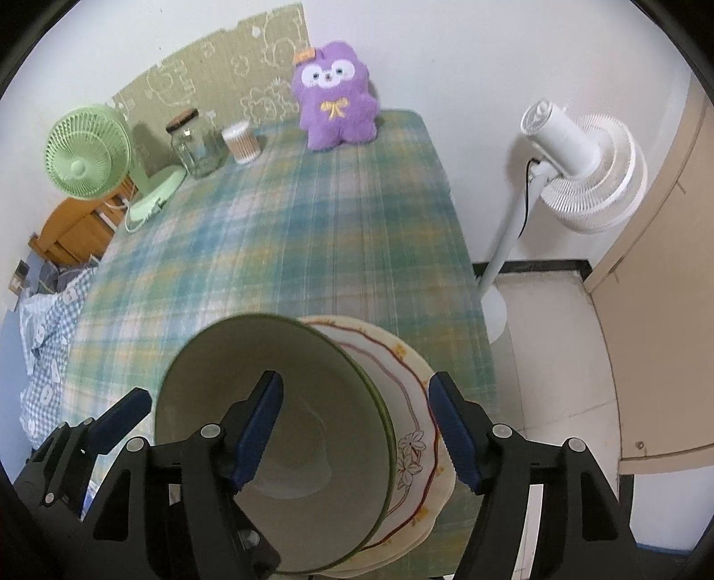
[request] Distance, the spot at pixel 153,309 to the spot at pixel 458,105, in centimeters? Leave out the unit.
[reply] 68.0
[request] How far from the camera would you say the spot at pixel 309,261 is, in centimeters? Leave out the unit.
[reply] 30.2
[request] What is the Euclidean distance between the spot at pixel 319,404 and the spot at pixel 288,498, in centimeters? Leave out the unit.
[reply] 6.3
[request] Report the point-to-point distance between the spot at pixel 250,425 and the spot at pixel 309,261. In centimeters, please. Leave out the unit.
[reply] 24.0
